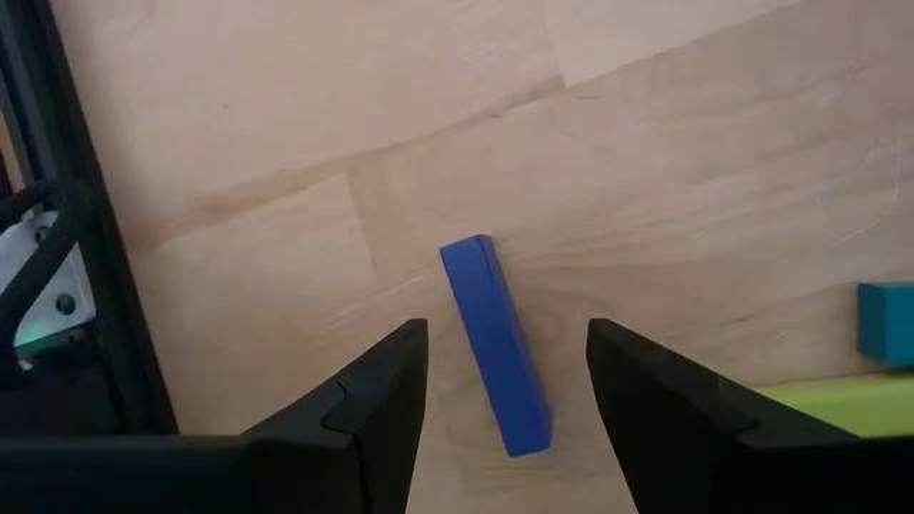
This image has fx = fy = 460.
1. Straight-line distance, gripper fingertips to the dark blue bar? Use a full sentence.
From the fingertips, the distance to the dark blue bar comes to 4.9 cm.
